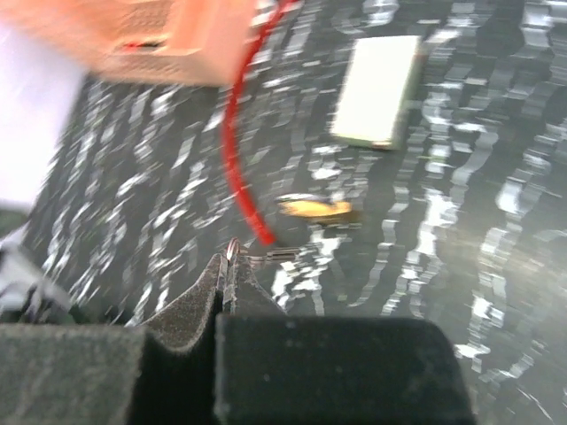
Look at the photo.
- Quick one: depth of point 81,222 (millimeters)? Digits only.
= 645
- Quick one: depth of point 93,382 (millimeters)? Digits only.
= 29
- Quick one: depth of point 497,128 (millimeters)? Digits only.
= 377
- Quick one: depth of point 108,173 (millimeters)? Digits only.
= 637
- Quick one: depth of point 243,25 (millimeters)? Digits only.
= 526
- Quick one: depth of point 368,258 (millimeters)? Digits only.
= 406
